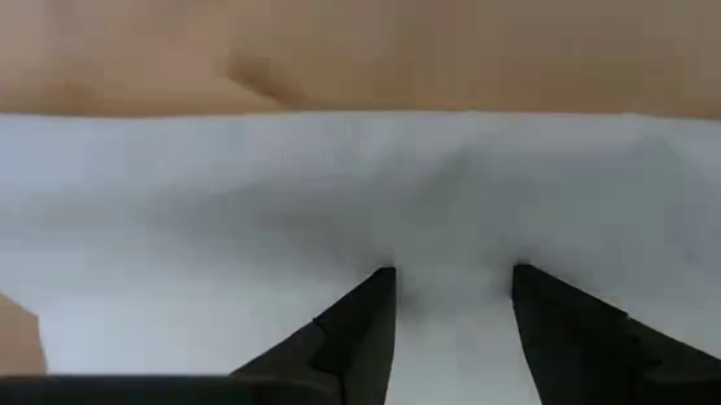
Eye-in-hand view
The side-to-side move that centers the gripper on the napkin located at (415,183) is 1.1 cm left.
